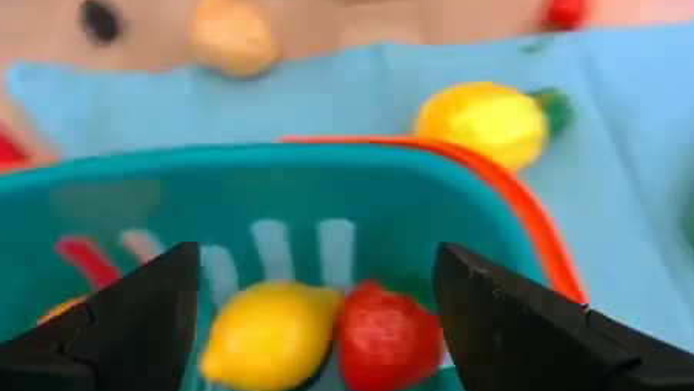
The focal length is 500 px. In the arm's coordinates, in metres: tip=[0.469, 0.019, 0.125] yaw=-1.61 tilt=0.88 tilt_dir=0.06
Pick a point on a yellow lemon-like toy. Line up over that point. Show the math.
Yellow lemon-like toy: at (268, 336)
Where the gripper would land: (332, 355)
Offset right in the image ~ -0.024 m
Offset up in the image ~ 0.006 m
Image right, in the arm's axes = (cos(yaw), sin(yaw)) = (cos(-1.61), sin(-1.61)) = (-0.039, -0.999)
Image up, in the arm's axes = (-sin(yaw), cos(yaw)) = (0.999, -0.039)
Move = offset right * image right + offset up * image up = -0.024 * (-0.039, -0.999) + 0.006 * (0.999, -0.039) = (0.007, 0.024) m
Goal = tip + move = (0.469, 0.019) + (0.007, 0.024) = (0.476, 0.043) m
Length of the move = sqrt(0.007**2 + 0.024**2) = 0.025 m
Lined up already (within 0.02 m)? 0.025 >= 0.02, so no
